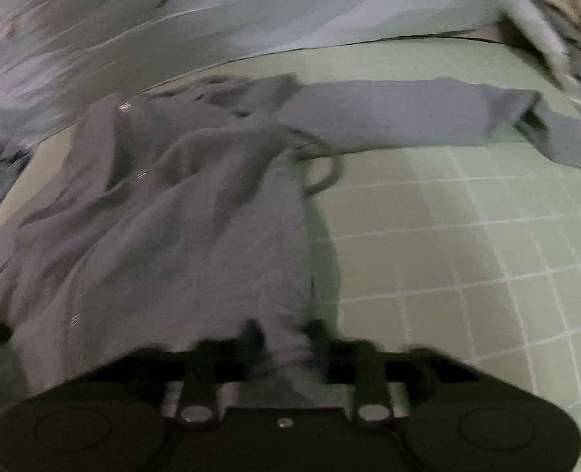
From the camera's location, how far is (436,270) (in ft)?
0.708

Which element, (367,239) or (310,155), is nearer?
(367,239)

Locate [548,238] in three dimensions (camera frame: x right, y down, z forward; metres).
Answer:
(0.237, -0.002, 0.208)

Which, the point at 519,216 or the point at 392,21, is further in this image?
the point at 392,21

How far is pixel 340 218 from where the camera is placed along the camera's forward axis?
0.856ft

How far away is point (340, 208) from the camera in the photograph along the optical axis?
0.878 ft

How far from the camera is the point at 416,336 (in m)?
0.191

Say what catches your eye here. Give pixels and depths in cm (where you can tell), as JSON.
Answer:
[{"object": "hoodie", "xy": [184, 222]}, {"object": "mat", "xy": [464, 254], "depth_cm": 21.9}]

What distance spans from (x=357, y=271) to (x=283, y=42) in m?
0.443

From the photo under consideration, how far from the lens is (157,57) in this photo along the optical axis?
18.18 inches

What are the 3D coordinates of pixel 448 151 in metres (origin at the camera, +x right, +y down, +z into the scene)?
(0.169, -0.093, 0.288)

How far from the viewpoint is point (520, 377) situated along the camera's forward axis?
0.503 ft

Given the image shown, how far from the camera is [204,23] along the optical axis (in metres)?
0.416

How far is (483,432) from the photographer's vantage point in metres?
0.041

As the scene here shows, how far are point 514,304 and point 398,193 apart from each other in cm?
14.2

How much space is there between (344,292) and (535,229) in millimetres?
193

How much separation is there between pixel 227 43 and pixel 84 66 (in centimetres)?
30.5
